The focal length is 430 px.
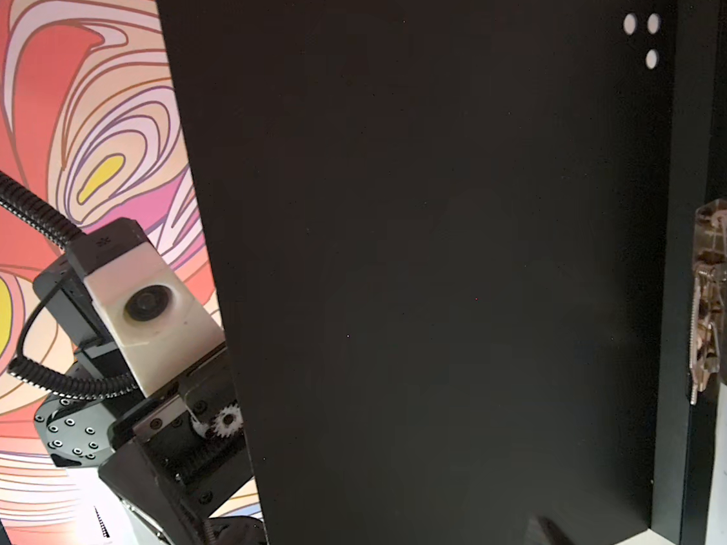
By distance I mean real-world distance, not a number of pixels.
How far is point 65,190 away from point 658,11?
2.374 feet

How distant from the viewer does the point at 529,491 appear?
22.5 cm

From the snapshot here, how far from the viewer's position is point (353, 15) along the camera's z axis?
158mm

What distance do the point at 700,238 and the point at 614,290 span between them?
4.5 cm

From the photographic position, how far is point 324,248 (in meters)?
0.167

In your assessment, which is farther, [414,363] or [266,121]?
[414,363]

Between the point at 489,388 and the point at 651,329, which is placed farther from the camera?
the point at 651,329

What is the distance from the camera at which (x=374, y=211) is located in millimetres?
172

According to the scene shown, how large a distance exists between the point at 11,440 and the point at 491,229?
899mm

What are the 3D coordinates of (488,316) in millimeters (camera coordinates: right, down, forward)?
(59, 20, 198)

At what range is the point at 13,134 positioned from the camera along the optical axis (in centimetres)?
63.8

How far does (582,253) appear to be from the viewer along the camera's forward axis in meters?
0.212

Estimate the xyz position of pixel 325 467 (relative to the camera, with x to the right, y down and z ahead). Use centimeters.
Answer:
(-1.6, 7.8, 18.1)

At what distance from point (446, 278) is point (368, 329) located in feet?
0.132

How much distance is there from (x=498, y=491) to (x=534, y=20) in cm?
21.0

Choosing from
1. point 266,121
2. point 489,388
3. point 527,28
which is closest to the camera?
point 266,121

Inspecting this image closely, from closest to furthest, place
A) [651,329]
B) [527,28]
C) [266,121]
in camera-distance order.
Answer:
[266,121] → [527,28] → [651,329]

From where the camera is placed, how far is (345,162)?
0.165 meters

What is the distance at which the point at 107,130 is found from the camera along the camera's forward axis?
25.22 inches

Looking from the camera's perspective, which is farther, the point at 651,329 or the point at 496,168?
the point at 651,329

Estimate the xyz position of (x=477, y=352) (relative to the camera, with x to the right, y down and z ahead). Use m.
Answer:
(0.054, 0.036, 0.198)

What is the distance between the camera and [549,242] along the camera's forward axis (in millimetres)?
204

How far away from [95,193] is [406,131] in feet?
2.078
